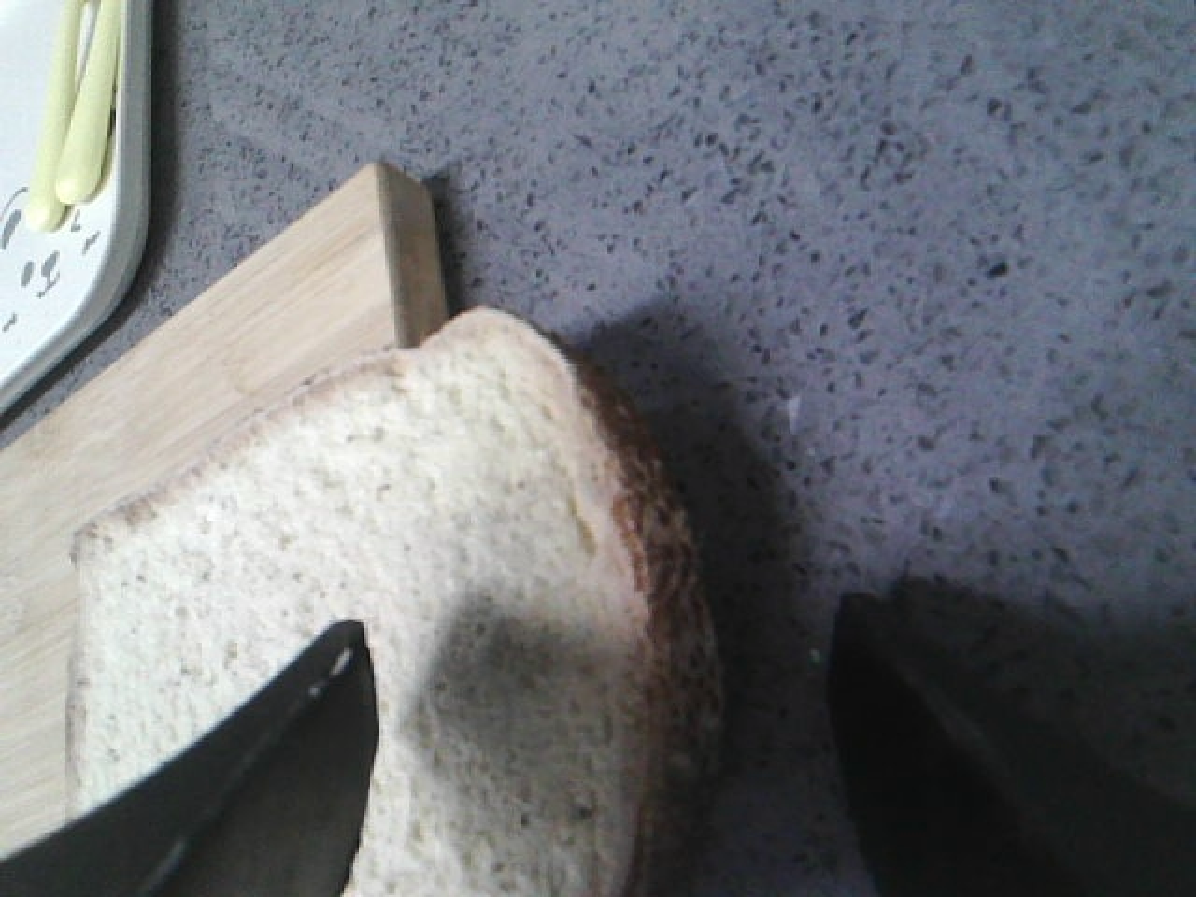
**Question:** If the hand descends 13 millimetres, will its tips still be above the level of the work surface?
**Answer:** Yes.

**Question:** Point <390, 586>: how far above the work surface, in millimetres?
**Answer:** 33 millimetres.

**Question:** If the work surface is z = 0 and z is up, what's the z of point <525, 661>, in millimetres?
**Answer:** 32 millimetres.

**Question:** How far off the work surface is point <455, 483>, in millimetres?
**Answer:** 33 millimetres.

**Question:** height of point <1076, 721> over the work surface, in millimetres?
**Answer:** 0 millimetres.

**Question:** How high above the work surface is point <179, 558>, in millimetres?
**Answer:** 33 millimetres.

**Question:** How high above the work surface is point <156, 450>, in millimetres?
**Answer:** 17 millimetres.

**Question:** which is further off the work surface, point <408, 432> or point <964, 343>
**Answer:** Point <408, 432>.

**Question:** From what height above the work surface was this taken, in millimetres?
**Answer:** 130 millimetres.

